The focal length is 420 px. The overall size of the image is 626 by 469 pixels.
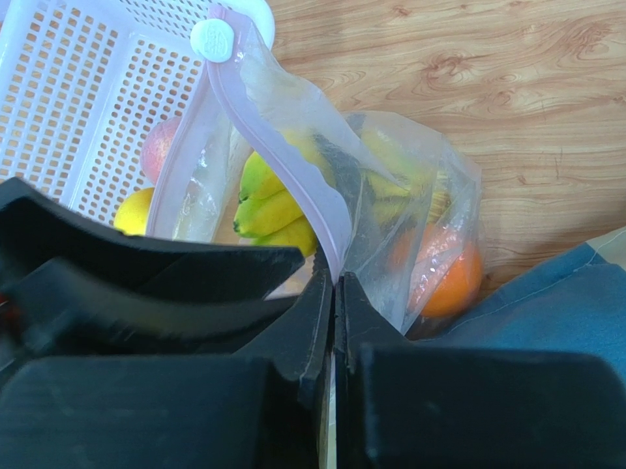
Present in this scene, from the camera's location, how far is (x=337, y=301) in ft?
0.377

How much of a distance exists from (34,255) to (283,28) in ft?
1.217

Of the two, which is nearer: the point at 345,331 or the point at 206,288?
the point at 345,331

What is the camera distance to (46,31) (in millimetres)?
422

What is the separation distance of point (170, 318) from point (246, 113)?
2.95 inches

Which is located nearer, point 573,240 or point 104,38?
point 573,240

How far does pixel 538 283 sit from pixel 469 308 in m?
0.060

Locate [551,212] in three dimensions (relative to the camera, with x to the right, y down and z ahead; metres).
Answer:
(0.206, -0.020, 0.353)

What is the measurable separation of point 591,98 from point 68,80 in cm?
51.0

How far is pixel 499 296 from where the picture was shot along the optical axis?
30.8 centimetres

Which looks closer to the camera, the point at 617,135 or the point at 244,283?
the point at 244,283

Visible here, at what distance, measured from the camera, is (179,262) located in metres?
0.166

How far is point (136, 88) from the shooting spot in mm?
478

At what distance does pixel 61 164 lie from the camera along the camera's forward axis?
479 millimetres

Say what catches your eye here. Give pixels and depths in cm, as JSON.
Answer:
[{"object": "basket", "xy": [37, 127], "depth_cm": 45.0}]

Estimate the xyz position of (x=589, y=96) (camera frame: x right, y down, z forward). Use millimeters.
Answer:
(235, -117, 343)

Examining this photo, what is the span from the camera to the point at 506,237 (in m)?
0.364

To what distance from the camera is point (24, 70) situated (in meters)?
0.421
